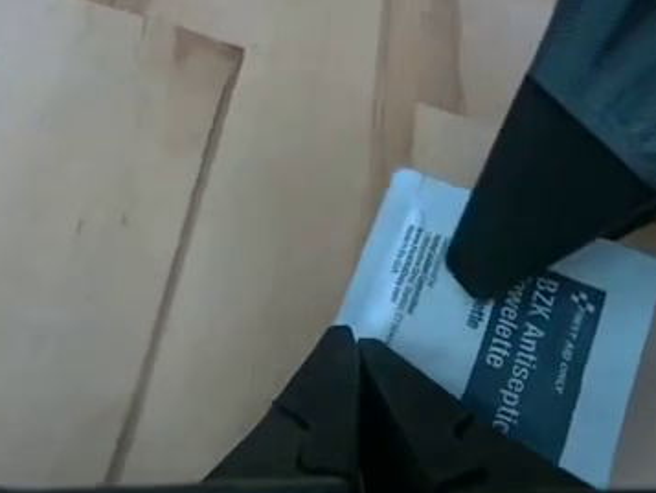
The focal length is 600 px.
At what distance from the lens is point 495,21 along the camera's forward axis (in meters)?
0.145

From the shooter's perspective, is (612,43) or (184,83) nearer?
(612,43)

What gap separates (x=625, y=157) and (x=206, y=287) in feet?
0.208

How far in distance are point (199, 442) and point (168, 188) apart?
4.1 centimetres

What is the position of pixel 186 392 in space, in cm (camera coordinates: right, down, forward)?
(-2.0, 2.1, 8.4)

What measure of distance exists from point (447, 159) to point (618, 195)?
4.0cm

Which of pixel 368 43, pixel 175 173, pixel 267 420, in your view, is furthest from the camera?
pixel 368 43

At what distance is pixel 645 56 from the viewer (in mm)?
80

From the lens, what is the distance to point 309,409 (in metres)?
0.075

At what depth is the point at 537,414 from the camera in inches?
3.80

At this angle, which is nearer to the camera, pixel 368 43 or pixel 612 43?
pixel 612 43

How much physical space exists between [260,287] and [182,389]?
0.066 feet

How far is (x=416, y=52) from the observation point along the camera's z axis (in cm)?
13.1

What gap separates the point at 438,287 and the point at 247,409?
3.8 cm

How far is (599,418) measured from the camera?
0.320 ft

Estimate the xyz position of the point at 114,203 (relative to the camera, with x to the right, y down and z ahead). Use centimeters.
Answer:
(-3.4, -0.7, 9.4)

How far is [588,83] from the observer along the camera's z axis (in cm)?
8.6

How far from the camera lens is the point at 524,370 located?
98mm

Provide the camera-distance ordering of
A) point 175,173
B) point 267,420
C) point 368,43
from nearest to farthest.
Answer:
point 267,420 → point 175,173 → point 368,43

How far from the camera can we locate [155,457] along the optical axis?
0.259 ft

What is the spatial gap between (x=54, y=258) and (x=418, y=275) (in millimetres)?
58

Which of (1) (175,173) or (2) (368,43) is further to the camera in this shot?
(2) (368,43)

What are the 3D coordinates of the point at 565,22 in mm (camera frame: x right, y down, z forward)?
(34, -32, 86)
